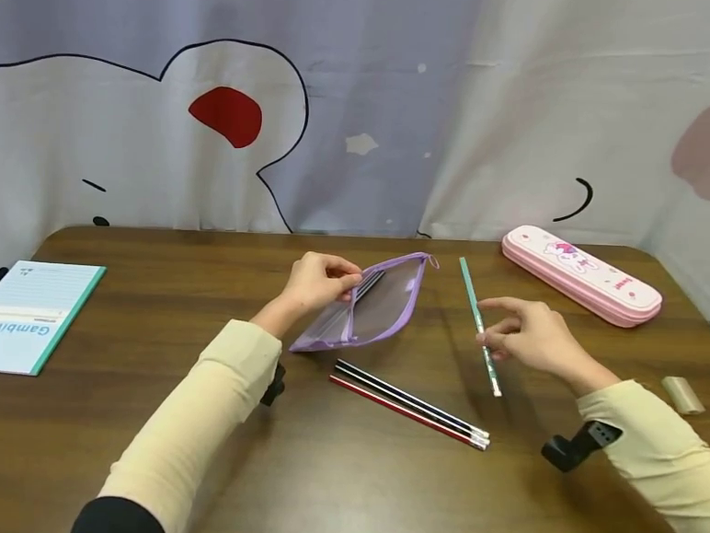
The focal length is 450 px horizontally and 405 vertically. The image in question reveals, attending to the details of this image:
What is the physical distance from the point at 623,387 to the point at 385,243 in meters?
0.436

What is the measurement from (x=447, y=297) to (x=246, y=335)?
0.368 metres

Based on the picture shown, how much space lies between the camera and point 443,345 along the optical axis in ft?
2.031

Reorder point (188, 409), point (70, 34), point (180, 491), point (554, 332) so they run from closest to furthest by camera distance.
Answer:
point (180, 491)
point (188, 409)
point (554, 332)
point (70, 34)

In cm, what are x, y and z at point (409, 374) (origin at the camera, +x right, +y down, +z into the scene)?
(6.6, 14.9, 57.8)

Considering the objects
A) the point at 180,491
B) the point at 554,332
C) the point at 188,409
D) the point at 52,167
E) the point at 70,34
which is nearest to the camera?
the point at 180,491

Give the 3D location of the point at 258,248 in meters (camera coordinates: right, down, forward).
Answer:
(-0.164, -0.034, 0.755)

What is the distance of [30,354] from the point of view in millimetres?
531

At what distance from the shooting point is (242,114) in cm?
61.4

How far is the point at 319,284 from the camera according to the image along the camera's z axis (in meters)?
0.479

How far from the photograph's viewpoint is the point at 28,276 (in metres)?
0.640

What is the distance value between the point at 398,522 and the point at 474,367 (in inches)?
8.95

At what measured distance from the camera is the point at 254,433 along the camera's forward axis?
0.497 meters

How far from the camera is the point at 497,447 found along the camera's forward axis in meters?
0.520

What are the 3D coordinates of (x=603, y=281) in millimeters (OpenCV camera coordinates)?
(341, 23, 682)

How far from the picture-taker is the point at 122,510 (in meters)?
0.270

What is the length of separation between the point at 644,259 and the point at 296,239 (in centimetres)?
65.5

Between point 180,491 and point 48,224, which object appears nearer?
point 180,491

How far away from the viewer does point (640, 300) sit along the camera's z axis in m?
0.668

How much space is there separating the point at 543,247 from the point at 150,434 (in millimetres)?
625

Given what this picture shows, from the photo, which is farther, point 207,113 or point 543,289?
point 543,289

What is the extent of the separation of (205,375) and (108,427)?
0.699ft

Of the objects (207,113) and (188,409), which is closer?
(188,409)
